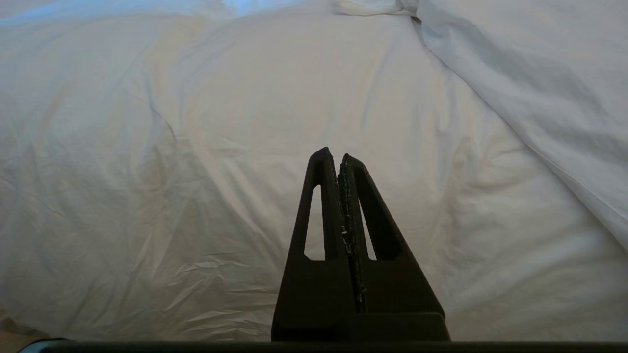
camera depth of the point at (244, 300) (inches): 15.5
Distance (the point at (603, 283), the point at (457, 181)) (inches): 6.7
3D dist the point at (503, 205) to the point at (244, 300) (inches): 12.3
the point at (457, 181)/the point at (139, 65) farther from lens: point at (139, 65)
